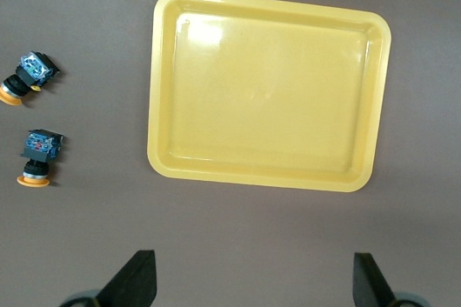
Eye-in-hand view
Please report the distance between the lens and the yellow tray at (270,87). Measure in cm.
50.8 cm.
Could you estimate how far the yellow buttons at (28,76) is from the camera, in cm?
45.9 cm.
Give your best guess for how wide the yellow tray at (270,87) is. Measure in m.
0.332 m.
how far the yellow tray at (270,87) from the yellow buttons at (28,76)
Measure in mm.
337 mm.
